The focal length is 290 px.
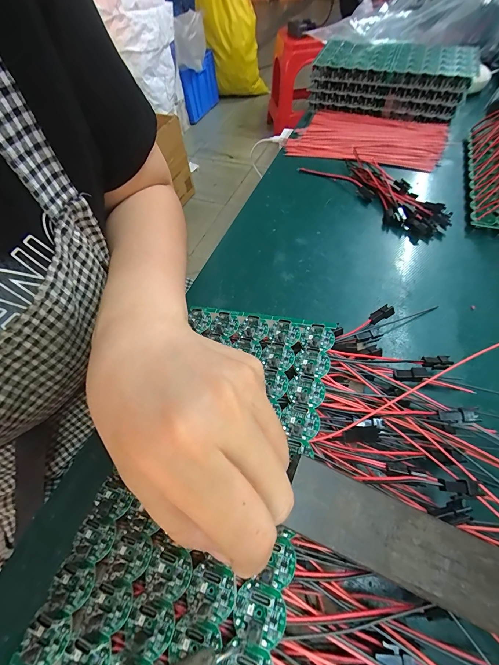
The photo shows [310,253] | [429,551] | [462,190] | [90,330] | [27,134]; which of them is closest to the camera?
[429,551]

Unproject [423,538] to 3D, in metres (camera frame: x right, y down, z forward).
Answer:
(0.074, 0.087, 0.123)

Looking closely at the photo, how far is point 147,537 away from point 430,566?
0.128m

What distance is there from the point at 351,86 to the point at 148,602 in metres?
0.558

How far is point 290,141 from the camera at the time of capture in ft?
1.226

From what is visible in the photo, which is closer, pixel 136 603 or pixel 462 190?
pixel 136 603

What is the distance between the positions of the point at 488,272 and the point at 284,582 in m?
0.289

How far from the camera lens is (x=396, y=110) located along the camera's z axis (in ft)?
1.298

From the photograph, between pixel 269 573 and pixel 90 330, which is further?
pixel 90 330

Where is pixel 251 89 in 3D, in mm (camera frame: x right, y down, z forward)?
(17, -1710, 2040)

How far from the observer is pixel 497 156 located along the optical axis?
12.47 inches

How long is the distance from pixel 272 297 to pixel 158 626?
0.212 m

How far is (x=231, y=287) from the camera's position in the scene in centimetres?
25.7

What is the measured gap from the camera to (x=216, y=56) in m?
1.856

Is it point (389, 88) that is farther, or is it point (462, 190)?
point (389, 88)

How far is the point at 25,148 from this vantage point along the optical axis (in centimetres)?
14.3

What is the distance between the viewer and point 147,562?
0.139 m

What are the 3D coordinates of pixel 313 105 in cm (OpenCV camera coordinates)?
(9.5, -34.0, 43.3)

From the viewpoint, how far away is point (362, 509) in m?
0.126

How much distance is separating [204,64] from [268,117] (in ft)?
1.682

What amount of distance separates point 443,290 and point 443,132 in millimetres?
276

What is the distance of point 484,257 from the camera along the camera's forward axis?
26.8 cm

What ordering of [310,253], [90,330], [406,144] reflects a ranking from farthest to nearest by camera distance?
[406,144] > [310,253] > [90,330]
